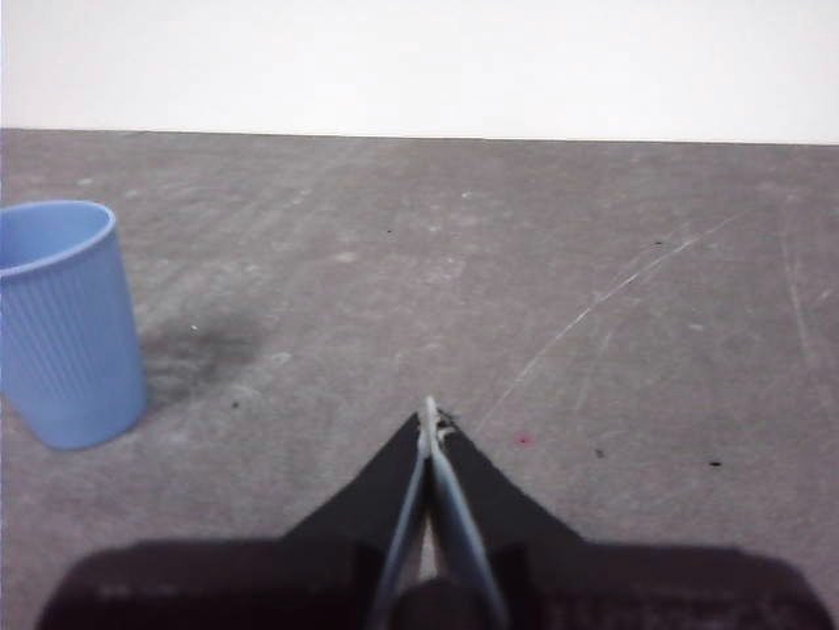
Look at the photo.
Input: What distance along the pointing axis separates the jaws from the blue ribbed cup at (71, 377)?
Output: 13.2 cm from the fingertips.
Input: Checking alignment with the blue ribbed cup: does the arm go left or right?
Output: Should be left.
